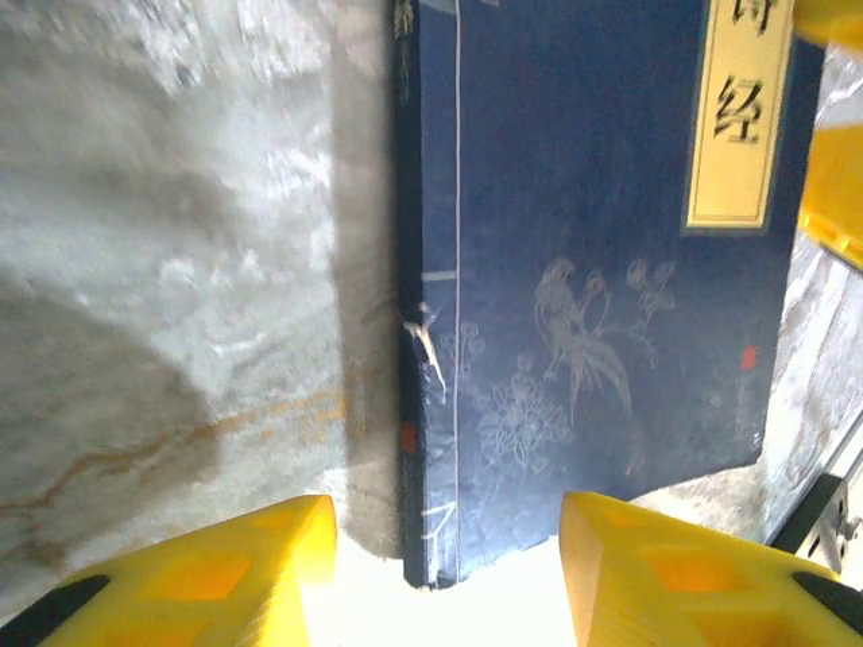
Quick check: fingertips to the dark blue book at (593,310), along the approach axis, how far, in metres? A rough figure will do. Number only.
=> 0.05
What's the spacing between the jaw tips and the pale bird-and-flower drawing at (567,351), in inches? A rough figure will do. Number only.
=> 2
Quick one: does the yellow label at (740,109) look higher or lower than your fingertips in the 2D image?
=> Higher.
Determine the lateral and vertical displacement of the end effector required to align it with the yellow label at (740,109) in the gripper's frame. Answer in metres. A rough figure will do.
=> right 0.08, up 0.06
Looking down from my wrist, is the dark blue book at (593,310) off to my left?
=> No.
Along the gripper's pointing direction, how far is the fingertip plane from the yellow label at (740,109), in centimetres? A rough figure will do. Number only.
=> 9
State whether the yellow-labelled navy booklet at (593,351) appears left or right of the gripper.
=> right
